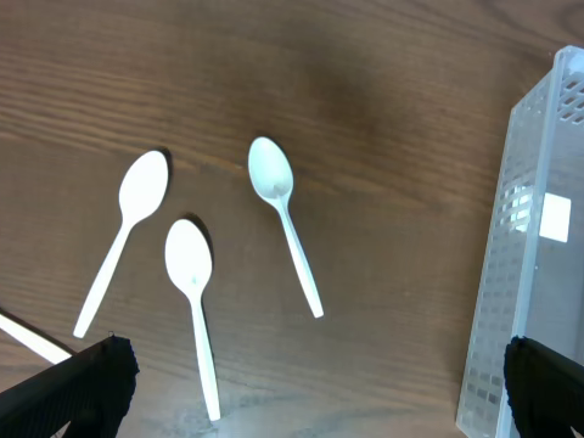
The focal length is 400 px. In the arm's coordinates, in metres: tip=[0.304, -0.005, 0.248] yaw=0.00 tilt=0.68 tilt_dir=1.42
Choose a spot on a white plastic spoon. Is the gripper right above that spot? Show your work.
White plastic spoon: pixel (144, 186)
Spot straight below the gripper: (279, 321)
Offset right in the image ~ -0.123 m
Offset up in the image ~ 0.114 m
Image right, in the arm's axes = (cos(yaw), sin(yaw)) = (cos(0.00), sin(0.00)) = (1.000, 0.000)
Image up, in the arm's axes = (-sin(yaw), cos(yaw)) = (0.000, 1.000)
Move = offset right * image right + offset up * image up = -0.123 * (1.000, 0.000) + 0.114 * (0.000, 1.000) = (-0.123, 0.114) m
Target = tip + move = (0.304, -0.005) + (-0.123, 0.114) = (0.181, 0.109) m
Distance to move = sqrt((-0.123)**2 + 0.114**2) = 0.168 m
Lined up (within 0.02 m)? 0.168 >= 0.02, so no
